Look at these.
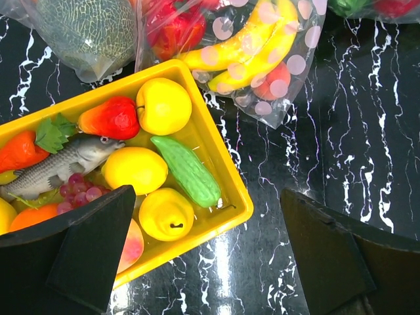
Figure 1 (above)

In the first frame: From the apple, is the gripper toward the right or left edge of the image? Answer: right
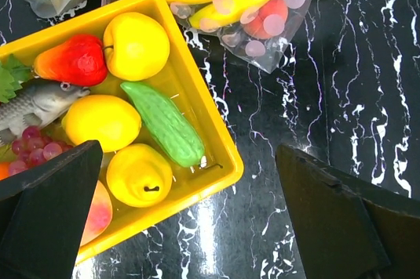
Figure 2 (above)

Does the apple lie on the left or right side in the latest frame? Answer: left
